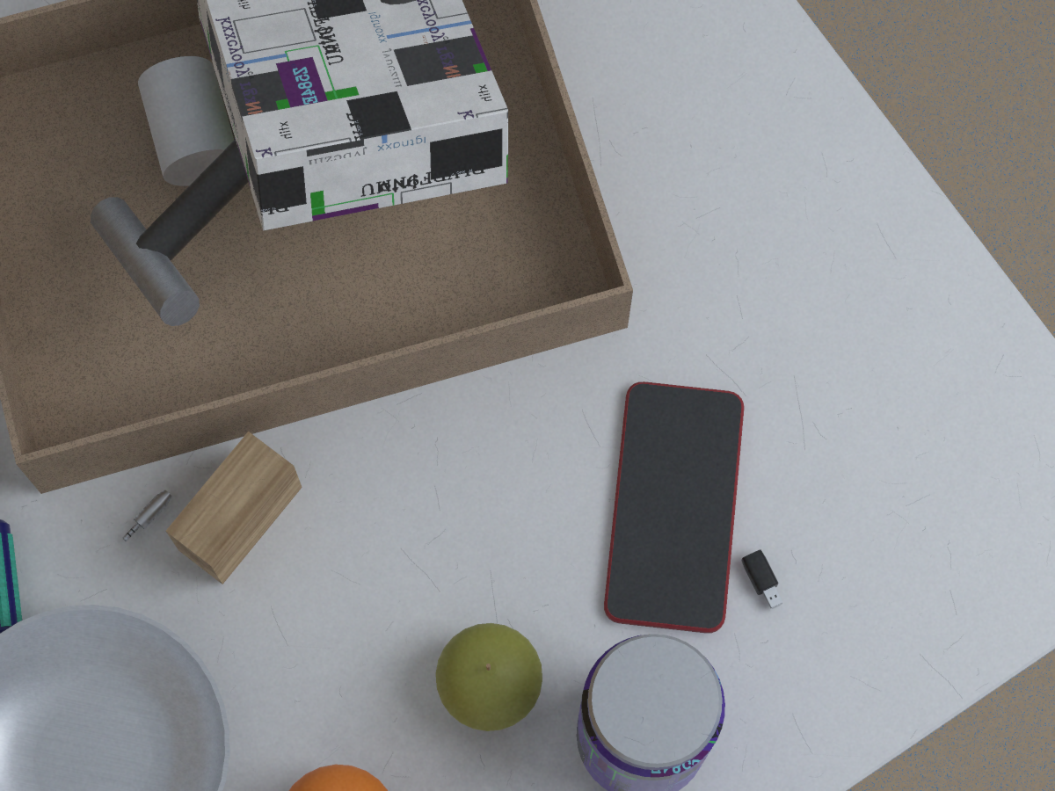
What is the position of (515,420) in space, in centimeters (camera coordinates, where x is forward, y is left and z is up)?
(145.6, 0.8, -1.6)

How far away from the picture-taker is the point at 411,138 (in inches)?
52.01

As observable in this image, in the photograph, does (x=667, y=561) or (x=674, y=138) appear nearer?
(x=667, y=561)

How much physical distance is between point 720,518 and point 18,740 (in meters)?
0.47

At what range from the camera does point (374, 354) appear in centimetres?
146.6

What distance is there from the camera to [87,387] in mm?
1459

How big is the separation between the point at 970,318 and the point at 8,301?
642mm

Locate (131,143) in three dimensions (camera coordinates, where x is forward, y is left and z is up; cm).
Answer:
(150.9, 27.0, 17.2)

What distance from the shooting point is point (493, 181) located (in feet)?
4.49

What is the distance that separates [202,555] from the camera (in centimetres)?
137.3

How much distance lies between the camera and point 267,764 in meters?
1.39

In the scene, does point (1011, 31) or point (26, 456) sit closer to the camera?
point (26, 456)

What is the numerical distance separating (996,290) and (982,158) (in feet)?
3.08

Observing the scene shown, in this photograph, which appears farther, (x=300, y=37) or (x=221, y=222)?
(x=221, y=222)

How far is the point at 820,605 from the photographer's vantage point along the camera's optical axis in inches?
55.95

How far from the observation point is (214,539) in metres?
1.38

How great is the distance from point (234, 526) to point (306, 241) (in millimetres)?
218
